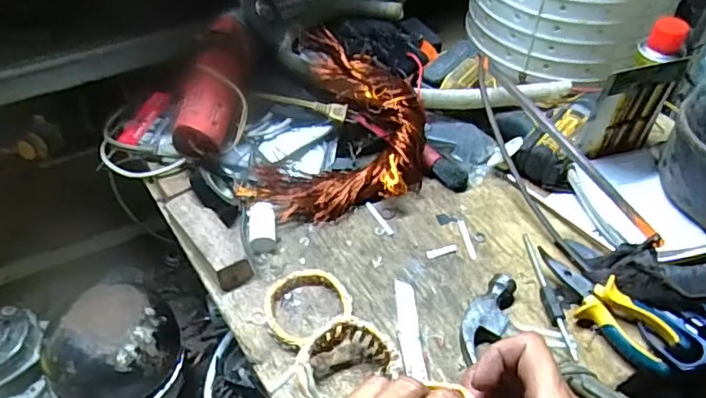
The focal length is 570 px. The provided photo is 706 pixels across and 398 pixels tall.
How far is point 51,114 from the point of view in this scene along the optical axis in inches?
32.96

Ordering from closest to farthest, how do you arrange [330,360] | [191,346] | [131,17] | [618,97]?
[330,360], [618,97], [131,17], [191,346]

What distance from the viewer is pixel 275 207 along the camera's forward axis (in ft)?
2.15

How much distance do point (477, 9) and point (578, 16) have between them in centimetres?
16.2

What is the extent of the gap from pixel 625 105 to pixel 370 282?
0.34m

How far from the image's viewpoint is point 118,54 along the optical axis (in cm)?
80.3

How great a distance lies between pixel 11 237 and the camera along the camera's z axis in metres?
0.93

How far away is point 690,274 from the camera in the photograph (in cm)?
54.5

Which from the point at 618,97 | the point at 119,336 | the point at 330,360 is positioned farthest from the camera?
the point at 119,336

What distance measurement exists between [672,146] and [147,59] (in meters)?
0.69

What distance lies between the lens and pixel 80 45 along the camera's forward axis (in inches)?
30.61

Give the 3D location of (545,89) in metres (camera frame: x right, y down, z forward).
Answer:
(0.246, -0.140, 0.736)

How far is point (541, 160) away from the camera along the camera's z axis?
0.69 meters

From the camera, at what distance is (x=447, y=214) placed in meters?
0.68

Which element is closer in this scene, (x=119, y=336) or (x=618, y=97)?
(x=618, y=97)

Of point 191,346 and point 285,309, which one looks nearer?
point 285,309

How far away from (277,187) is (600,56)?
0.48 metres

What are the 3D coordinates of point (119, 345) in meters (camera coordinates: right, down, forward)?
(-0.290, 0.182, 0.694)

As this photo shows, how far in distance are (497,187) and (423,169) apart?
9.5 centimetres

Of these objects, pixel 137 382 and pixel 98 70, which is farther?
pixel 98 70

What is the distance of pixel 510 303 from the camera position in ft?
1.95

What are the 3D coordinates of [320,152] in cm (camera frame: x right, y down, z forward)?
(-4.1, -5.8, 71.4)

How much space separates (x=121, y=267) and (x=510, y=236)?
0.69 m
